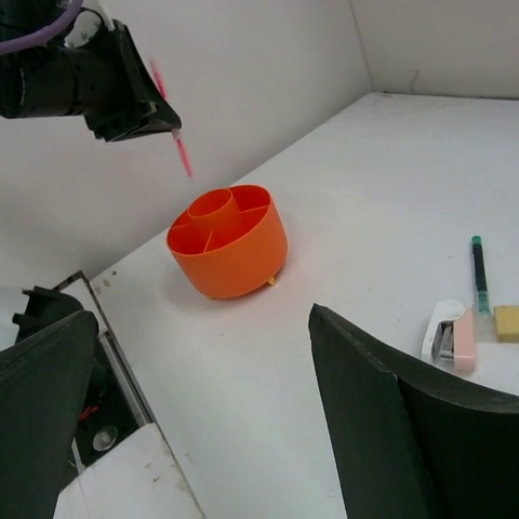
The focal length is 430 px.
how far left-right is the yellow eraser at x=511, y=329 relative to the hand 25.7 cm to the right.
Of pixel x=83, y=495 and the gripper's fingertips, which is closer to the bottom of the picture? Pixel x=83, y=495.
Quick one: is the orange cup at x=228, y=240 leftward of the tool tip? No.
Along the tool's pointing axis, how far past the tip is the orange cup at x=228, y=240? About 28.2 cm.
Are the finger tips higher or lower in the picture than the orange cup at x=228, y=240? Lower.
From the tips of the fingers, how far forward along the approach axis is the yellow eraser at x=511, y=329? About 10.5 cm.
